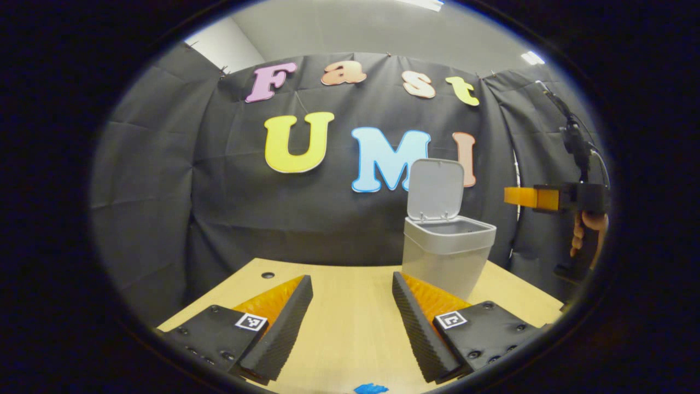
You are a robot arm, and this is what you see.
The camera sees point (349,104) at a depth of 754 millimetres.
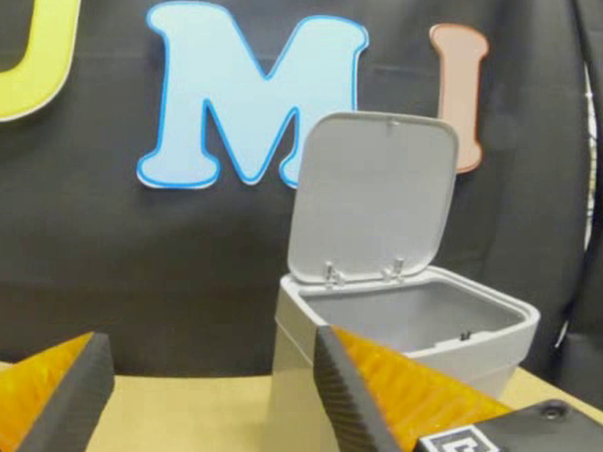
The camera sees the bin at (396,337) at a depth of 564 millimetres.
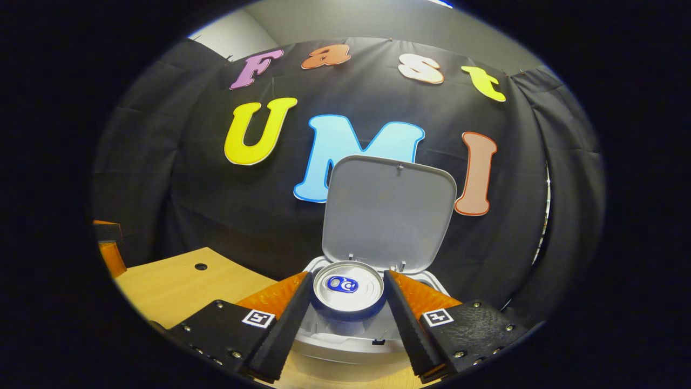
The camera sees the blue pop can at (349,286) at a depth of 124 millimetres.
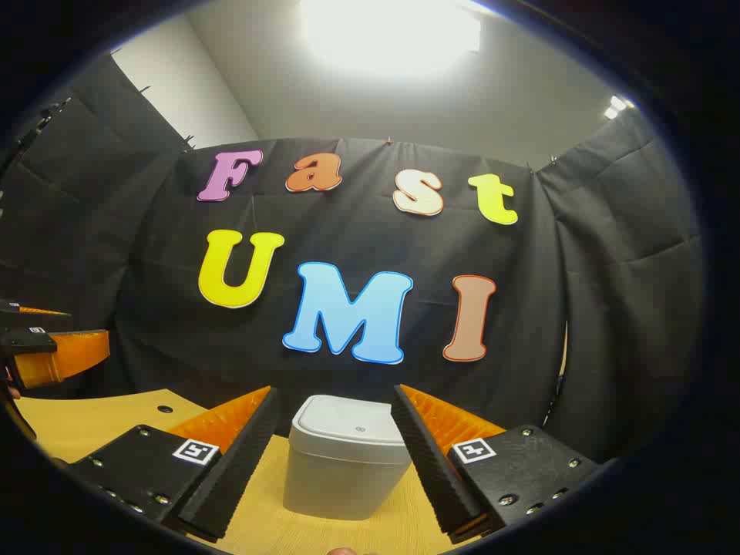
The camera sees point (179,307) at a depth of 655 millimetres.
